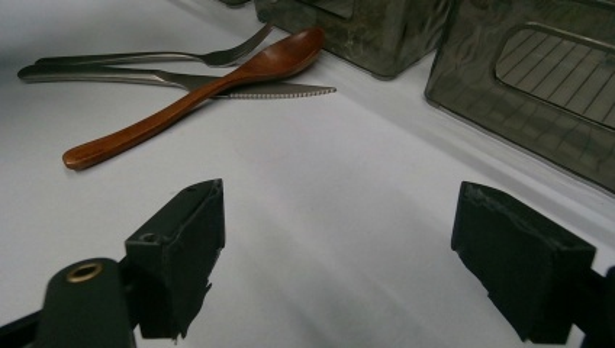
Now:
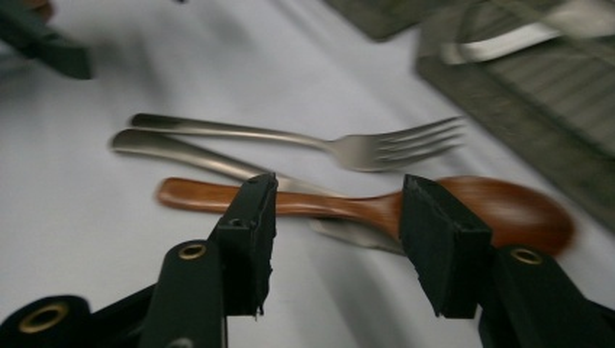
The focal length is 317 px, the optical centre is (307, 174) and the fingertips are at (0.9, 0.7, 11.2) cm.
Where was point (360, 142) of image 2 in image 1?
[222, 54]
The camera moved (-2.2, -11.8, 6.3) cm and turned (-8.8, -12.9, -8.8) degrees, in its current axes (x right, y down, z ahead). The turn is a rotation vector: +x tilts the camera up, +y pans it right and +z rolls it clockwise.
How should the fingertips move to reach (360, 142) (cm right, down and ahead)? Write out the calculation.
Same point in image 1: (222, 54)
Lens distortion: small
Without the rotation = (222, 54) rotated by (8.8, 12.9, 8.8) degrees = (316, -8)
Shift in y = -8 - 142 = -150 px
Pixels from centre = -8 - 174 = -182 px
Depth = (focal length × move down - pixels from centre × move ahead) / shift = (317 × (-11.8) - (-182) × 6.3) / (-150) = (-3740.6 - (-1146.6)) / (-150) = -2594 / (-150) = 17.3 cm
Right of the camera = (x - centre x) × depth / focal length = (360 - 307) × 17.3 / 317 = 2.9 cm
Down from the camera = (y - centre y) × depth / focal length = (142 - 174) × 17.3 / 317 = -1.7 cm
Offset = (right, down, depth) - fingertips = (2.9, -1.7, 17.3) - (0.9, 0.7, 11.2) = (2.0, -2.4, 6.1) cm
Between the fingers? no
